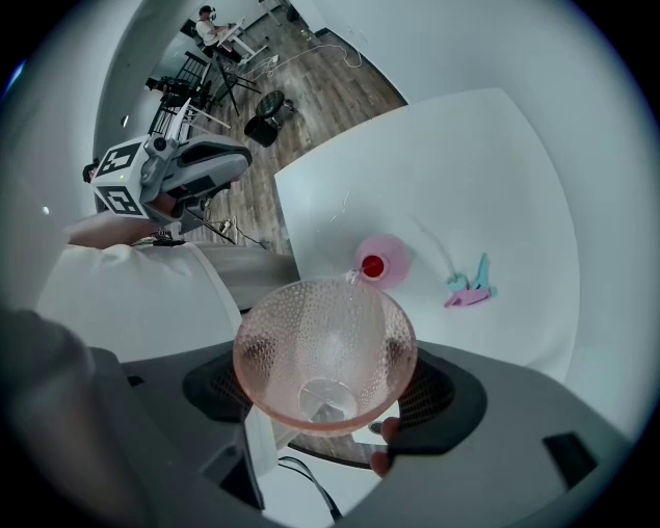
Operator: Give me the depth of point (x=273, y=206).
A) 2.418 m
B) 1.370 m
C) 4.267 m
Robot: B
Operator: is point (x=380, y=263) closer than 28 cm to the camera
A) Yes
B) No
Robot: A
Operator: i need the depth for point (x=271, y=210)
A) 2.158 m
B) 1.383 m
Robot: B
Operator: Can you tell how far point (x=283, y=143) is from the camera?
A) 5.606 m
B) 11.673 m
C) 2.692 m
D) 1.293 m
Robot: D
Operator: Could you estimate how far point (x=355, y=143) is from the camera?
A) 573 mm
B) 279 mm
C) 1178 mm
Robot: B
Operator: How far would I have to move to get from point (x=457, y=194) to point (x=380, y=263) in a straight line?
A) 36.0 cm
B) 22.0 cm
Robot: B
